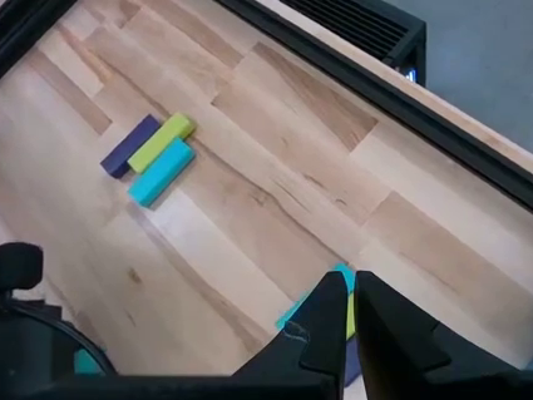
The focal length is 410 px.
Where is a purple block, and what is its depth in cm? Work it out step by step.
Position in the image: (114, 163)
Edge pixels: (108, 173), (158, 122)
Size in pixels = sqrt((158 - 108)^2 + (173 - 122)^2) = 71 px
Physical size: about 7.5 cm
Distance = focal length * physical size / size in pixels = 410 * 7.5 / 71 = 43.3 cm
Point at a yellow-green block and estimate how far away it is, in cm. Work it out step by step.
Position in the image: (176, 129)
Edge pixels: (134, 171), (188, 117)
Size in pixels = sqrt((188 - 134)^2 + (171 - 117)^2) = 76 px
Physical size: about 7.7 cm
Distance = focal length * physical size / size in pixels = 410 * 7.7 / 76 = 41.5 cm
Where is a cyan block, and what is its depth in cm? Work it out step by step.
Position in the image: (153, 181)
Edge pixels: (135, 201), (187, 144)
Size in pixels = sqrt((187 - 135)^2 + (201 - 144)^2) = 77 px
Physical size: about 7.7 cm
Distance = focal length * physical size / size in pixels = 410 * 7.7 / 77 = 41.0 cm
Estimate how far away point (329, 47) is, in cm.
40.0
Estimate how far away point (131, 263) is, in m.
0.41
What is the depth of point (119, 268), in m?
0.41
